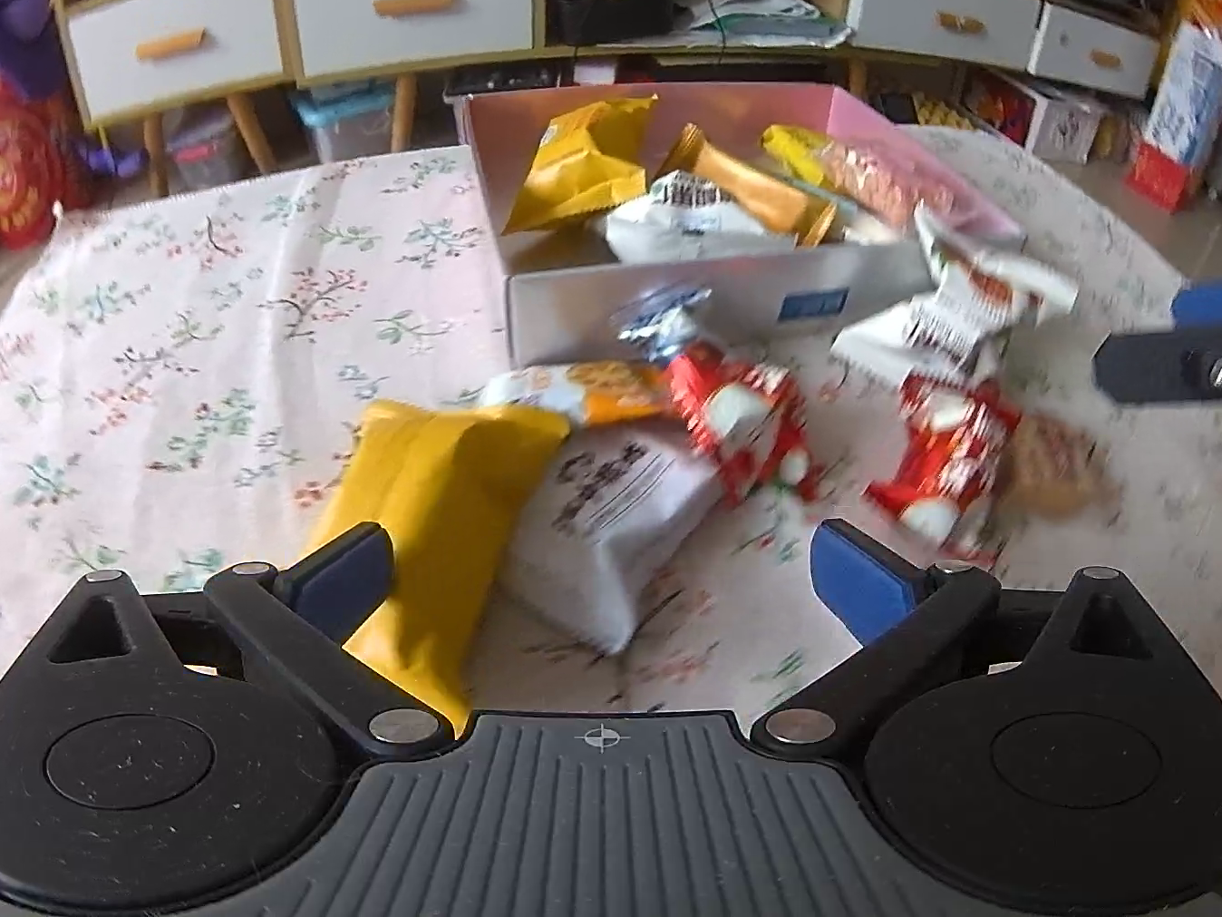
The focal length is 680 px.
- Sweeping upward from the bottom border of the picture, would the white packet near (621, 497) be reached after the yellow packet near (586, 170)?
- No.
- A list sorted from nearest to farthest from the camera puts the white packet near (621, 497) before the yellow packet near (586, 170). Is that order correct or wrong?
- Correct.
